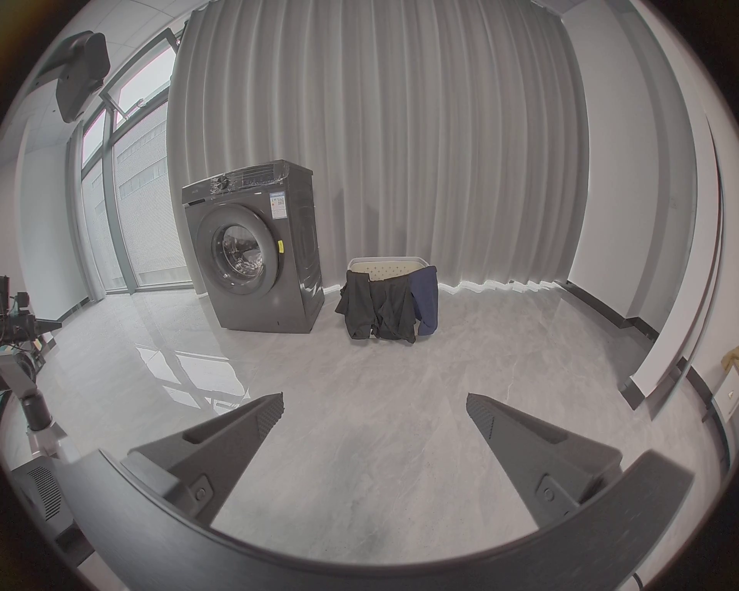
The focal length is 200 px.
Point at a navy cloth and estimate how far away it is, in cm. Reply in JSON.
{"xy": [424, 286], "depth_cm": 80.8}
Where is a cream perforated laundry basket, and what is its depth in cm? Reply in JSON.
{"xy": [381, 267], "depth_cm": 106.9}
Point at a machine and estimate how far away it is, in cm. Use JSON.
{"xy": [250, 218], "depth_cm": 75.3}
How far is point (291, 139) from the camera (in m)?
1.030
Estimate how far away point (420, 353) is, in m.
0.888
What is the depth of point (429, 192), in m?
1.193
